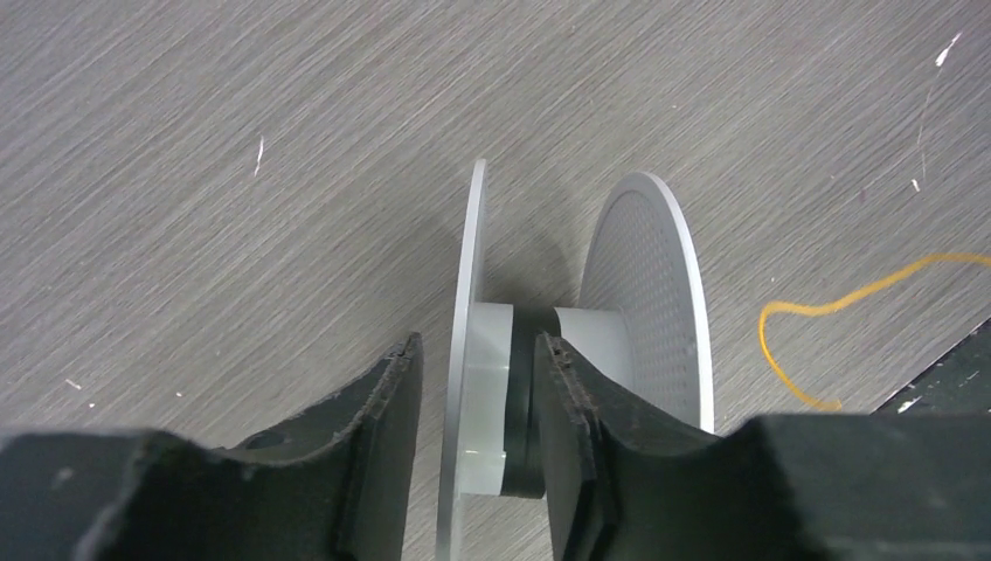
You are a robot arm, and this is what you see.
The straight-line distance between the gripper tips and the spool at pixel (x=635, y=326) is 2.5 in.
